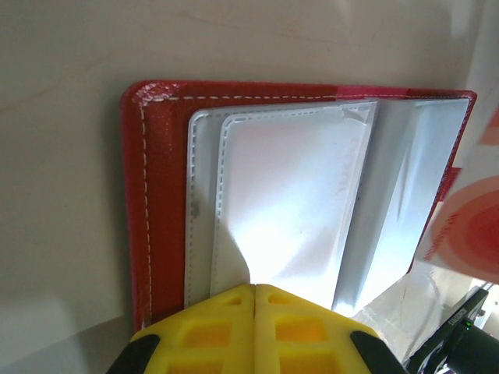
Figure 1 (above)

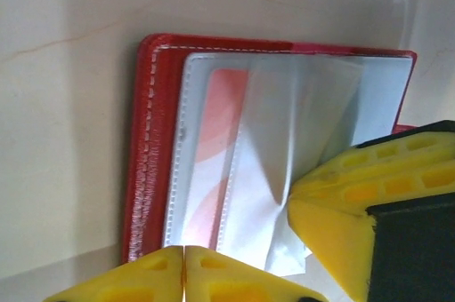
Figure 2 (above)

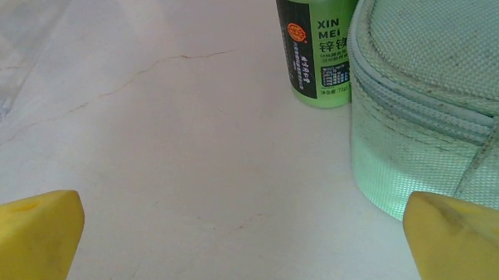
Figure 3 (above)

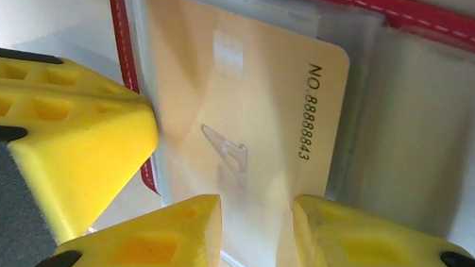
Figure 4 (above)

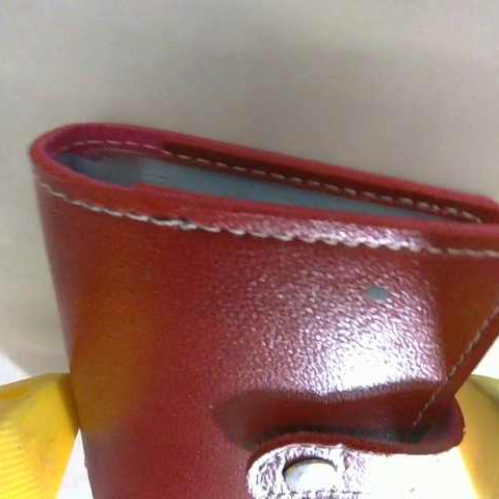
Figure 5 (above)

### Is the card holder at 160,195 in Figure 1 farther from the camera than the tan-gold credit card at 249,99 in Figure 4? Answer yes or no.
No.

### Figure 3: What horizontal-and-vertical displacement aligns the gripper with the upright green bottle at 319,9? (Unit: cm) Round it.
Right: 4 cm, up: 4 cm.

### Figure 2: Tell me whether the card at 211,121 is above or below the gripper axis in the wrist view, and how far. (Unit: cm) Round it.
Up: 3 cm.

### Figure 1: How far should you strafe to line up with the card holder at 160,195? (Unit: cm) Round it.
Left: 2 cm.

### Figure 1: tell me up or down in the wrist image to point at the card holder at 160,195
Up.

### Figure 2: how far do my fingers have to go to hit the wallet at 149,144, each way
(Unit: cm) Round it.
Left: 1 cm, up: 3 cm, forward: 1 cm.

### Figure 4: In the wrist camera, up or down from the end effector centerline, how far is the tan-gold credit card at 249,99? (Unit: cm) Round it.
Up: 3 cm.

